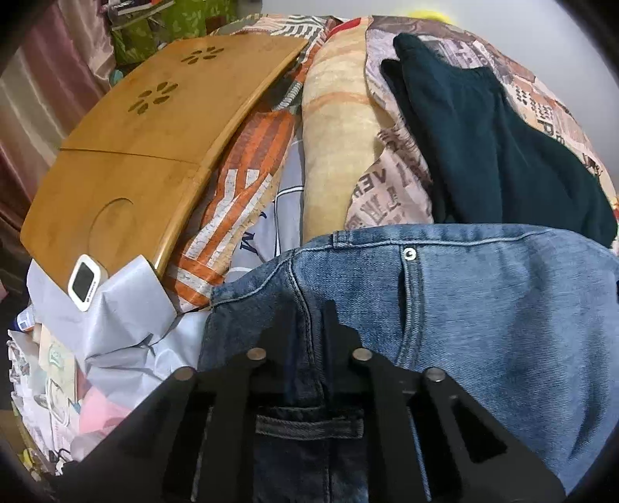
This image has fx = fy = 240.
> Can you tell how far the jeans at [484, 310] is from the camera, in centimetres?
That's 10.2 cm.
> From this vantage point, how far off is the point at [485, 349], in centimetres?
Its depth is about 9.4 cm.
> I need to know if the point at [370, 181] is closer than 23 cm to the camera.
yes
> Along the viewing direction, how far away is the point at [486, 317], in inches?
Roughly 3.9 in from the viewpoint.
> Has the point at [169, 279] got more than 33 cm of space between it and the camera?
no
